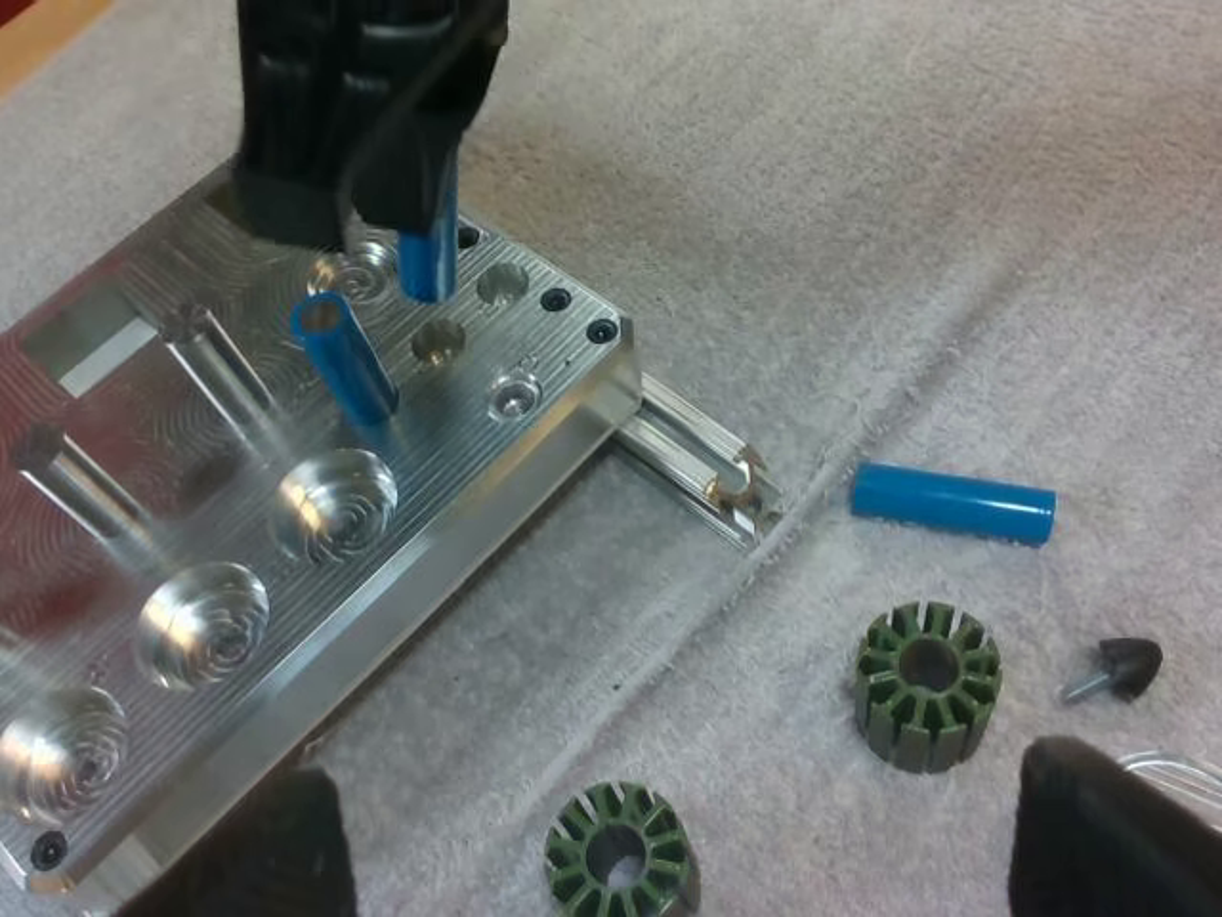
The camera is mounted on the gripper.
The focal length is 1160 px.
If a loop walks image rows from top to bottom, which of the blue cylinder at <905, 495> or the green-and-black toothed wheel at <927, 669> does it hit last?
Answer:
The green-and-black toothed wheel
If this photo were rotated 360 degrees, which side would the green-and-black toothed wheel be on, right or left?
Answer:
Right
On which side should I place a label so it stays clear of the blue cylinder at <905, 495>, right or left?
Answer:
Left
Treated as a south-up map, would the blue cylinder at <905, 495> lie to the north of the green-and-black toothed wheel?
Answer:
No
